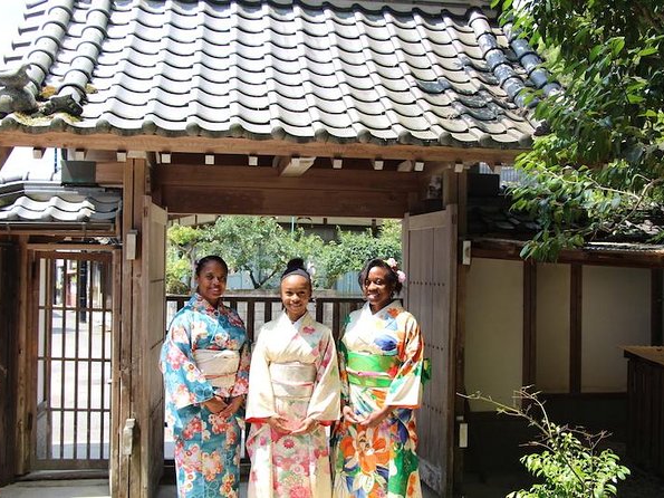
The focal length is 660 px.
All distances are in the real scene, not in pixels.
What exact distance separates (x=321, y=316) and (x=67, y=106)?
383cm

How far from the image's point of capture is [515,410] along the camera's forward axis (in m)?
3.82

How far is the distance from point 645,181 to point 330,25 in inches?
145

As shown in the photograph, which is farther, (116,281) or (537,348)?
(537,348)

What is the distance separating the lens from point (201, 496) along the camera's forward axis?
4598 millimetres

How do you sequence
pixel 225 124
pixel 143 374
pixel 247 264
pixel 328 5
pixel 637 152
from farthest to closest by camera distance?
pixel 247 264
pixel 328 5
pixel 143 374
pixel 225 124
pixel 637 152

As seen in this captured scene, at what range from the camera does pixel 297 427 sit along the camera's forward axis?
14.6 ft

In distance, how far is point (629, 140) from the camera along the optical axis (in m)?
3.50

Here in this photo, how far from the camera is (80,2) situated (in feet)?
20.3

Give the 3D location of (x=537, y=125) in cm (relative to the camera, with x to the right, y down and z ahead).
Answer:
(153, -92, 493)

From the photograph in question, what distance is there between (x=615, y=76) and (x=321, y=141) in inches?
73.4

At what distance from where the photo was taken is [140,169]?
527 centimetres

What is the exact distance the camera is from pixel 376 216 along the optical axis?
638 centimetres

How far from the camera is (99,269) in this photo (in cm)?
657

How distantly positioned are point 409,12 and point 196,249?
15.5m

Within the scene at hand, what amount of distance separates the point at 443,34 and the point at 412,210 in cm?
178

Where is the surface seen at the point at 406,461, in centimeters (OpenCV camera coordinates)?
(52, 148, 460)

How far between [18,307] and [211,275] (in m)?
2.60

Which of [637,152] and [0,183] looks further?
[0,183]

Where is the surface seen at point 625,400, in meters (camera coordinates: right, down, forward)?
(3.27, 1.69, 7.41)

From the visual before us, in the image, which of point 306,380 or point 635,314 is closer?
point 306,380

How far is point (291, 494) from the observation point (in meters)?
4.48

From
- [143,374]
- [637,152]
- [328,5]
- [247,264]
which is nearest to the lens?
[637,152]
